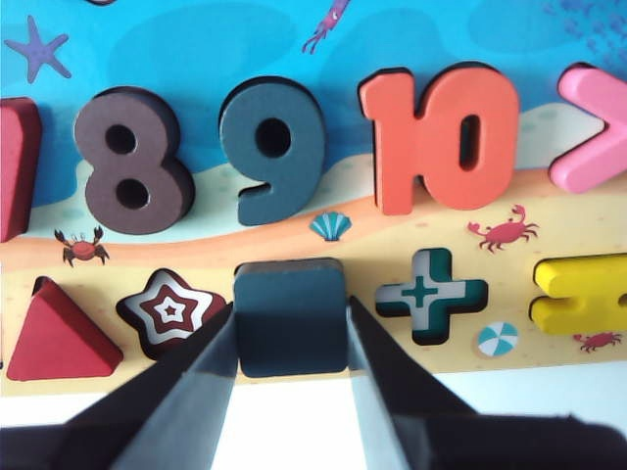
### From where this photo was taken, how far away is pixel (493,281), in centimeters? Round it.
15 cm.

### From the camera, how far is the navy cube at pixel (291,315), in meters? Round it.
0.12 m.

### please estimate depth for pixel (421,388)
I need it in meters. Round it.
0.07 m.

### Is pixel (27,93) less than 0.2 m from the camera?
Yep.

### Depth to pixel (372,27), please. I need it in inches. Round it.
5 in.

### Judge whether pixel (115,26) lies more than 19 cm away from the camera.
Nope.

